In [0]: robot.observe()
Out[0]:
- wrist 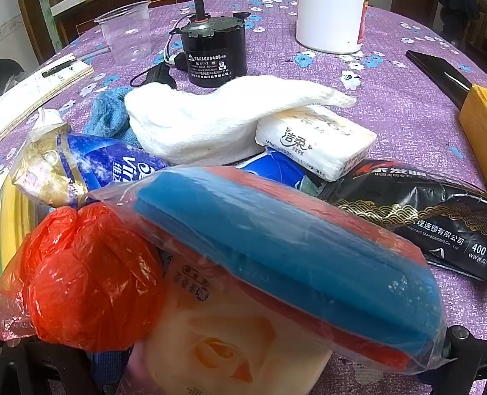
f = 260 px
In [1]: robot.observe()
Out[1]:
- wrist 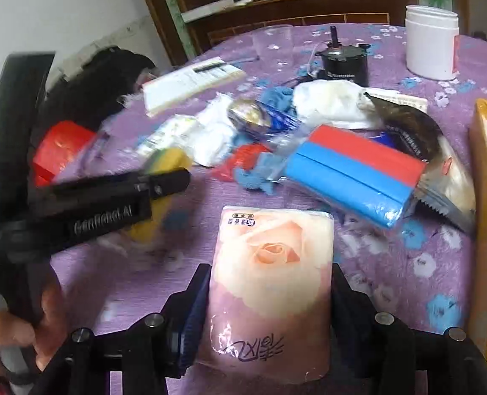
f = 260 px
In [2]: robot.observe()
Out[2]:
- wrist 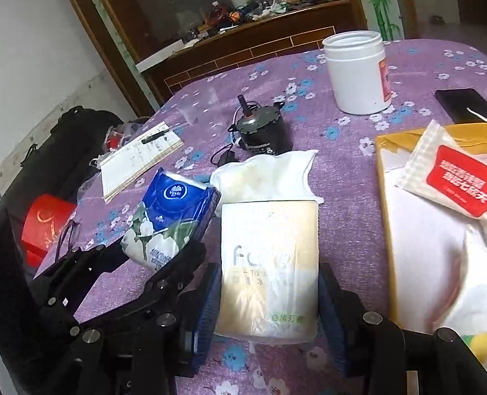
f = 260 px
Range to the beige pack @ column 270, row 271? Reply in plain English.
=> Looks like 11.3 cm.
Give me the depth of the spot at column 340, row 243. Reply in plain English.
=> Looks like 20.8 cm.
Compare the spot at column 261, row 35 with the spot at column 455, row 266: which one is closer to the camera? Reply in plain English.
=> The spot at column 455, row 266, by the look of it.
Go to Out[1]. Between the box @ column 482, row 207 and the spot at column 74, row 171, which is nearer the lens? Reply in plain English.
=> The box @ column 482, row 207 is the nearer one.
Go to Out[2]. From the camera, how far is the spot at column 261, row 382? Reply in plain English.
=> Estimated at 15.1 cm.
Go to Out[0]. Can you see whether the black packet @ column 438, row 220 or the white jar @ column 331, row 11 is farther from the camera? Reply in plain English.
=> I'd go with the white jar.
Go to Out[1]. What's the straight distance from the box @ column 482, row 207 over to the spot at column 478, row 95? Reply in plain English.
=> Straight line: 24.9 cm.
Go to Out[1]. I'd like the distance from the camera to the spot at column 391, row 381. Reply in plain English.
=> The camera is 4.4 cm from the spot at column 391, row 381.
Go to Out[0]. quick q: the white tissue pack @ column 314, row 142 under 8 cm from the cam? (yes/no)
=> no
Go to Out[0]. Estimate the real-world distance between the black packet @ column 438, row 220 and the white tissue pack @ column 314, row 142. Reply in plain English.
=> About 7.4 cm, straight-line.
